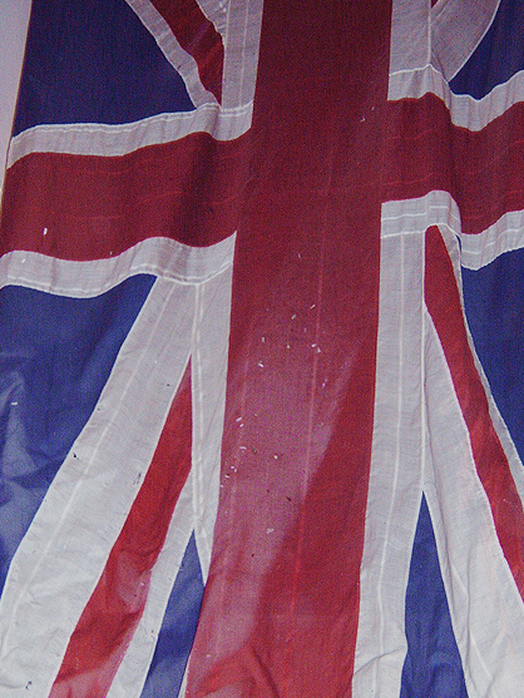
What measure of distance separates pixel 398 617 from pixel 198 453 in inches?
15.8

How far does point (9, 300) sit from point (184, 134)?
18.3 inches

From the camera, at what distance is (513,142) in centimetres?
214

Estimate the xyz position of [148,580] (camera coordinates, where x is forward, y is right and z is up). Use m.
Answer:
(1.79, -0.17, -0.35)

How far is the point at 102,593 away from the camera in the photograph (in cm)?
176

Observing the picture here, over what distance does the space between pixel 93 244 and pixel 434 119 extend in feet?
2.11

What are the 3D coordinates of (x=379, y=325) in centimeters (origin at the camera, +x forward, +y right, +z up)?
(190, 19, 4)

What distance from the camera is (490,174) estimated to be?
2.13m

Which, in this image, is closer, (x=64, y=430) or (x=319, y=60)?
(x=64, y=430)

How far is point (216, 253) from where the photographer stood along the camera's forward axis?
80.3 inches

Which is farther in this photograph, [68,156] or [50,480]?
[68,156]

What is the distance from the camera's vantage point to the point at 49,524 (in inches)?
70.7

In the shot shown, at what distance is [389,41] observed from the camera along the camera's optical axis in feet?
7.32

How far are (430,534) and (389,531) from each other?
7cm

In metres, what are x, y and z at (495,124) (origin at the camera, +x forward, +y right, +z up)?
(2.18, 0.43, 0.41)

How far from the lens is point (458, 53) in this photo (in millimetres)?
2262

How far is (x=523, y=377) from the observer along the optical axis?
1.91 meters

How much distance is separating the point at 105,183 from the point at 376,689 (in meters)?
1.03

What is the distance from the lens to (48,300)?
2006mm

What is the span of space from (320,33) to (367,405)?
0.82 m
